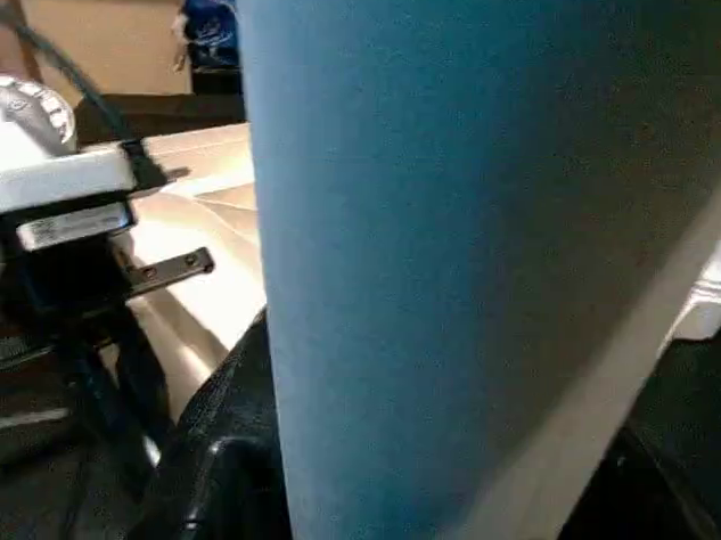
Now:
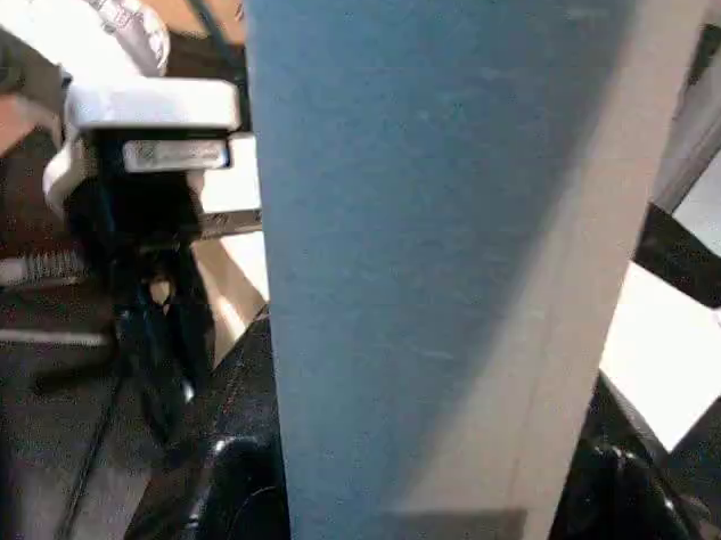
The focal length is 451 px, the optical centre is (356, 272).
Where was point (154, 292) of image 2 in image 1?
[103, 356]
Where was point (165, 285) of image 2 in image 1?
[113, 347]
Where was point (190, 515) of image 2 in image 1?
on the gripper
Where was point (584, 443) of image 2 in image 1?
on the gripper
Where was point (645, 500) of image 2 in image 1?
on the gripper
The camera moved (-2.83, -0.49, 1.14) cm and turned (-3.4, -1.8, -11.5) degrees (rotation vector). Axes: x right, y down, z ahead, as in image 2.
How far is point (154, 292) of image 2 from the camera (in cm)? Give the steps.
Match in image 1: (103, 356)
Lens distortion: small
Without the rotation = (103, 356) rotated by (3.4, 1.8, 11.5) degrees = (114, 278)
Disparity in x = 114 - 154 = -40 px
Pixels from centre = 114 - 356 = -242 px
Depth = (focal length · move right - pixels from centre · move ahead) / disparity = (451 · (-2.83) - (-242) · 1.14) / (-40) = (-1276.33 - (-275.88)) / (-40) = -1000.45 / (-40) = 25.0 cm
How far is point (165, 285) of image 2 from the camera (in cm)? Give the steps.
Match in image 1: (113, 347)
Lens distortion: small
Without the rotation = (113, 347) rotated by (3.4, 1.8, 11.5) degrees = (125, 272)
Disparity in x = 125 - 165 = -40 px
Pixels from centre = 125 - 356 = -231 px
Depth = (focal length · move right - pixels from centre · move ahead) / disparity = (451 · (-2.83) - (-231) · 1.14) / (-40) = (-1276.33 - (-263.34)) / (-40) = -1012.99 / (-40) = 25.3 cm
